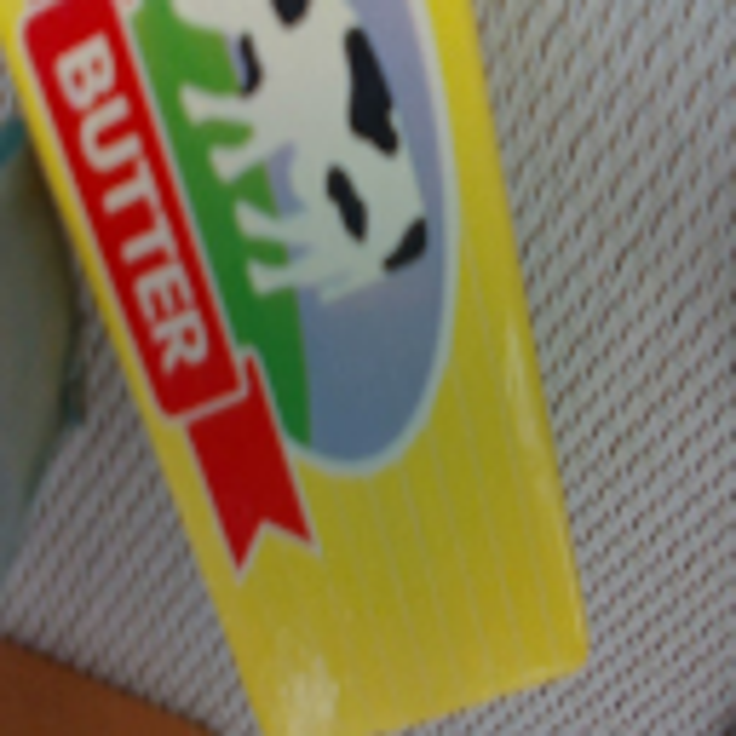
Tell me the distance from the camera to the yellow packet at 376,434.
0.064 m
